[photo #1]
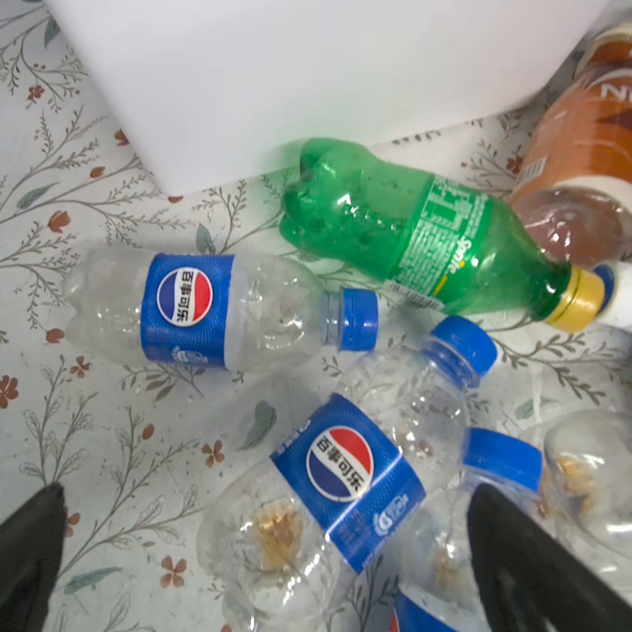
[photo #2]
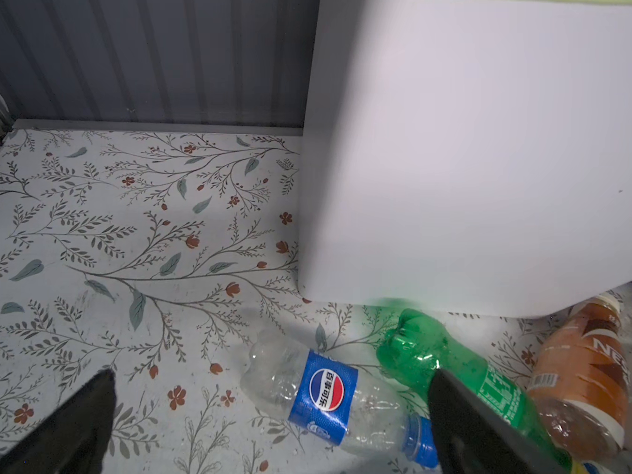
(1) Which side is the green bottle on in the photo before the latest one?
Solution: right
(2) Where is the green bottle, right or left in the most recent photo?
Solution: right
